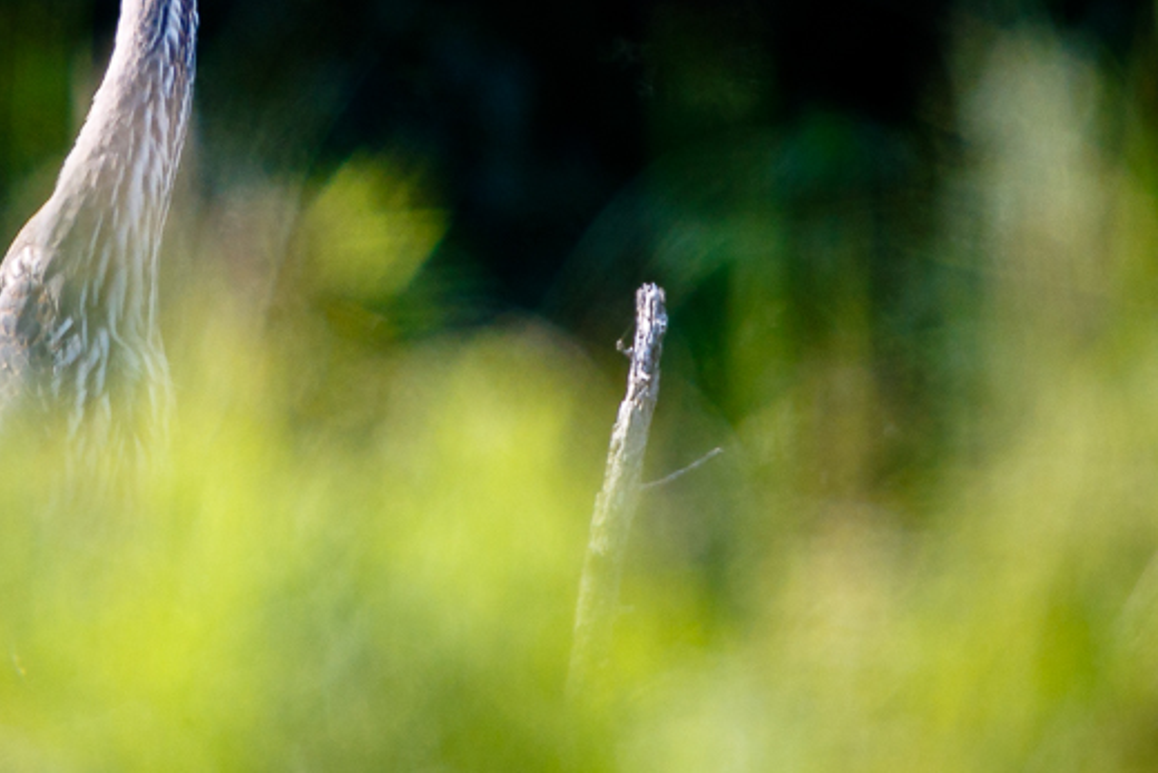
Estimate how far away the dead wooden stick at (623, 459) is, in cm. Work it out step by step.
Edges: (660, 287), (579, 685)
Real span ≈ 17.9 cm
Apparent span = √((660 − 579)² + (685 − 287)²) = 406 px
Focal length ≈ 26740 px
Distance = focal length × real span ÷ apparent span = 26740 × 17.9 ÷ 406 = 1178.9 cm
